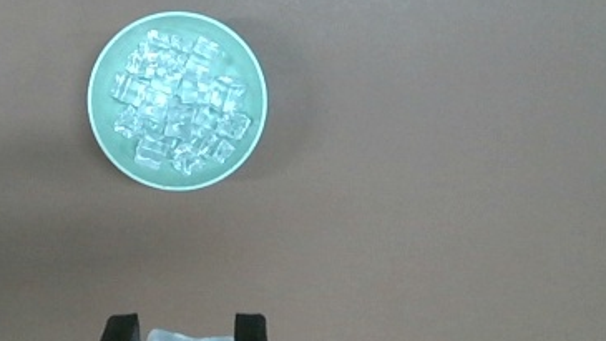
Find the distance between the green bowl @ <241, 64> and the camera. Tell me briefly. Along the camera's viewing axis, the green bowl @ <241, 64> is 49.9 centimeters out.
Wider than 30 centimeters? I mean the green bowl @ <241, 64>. no
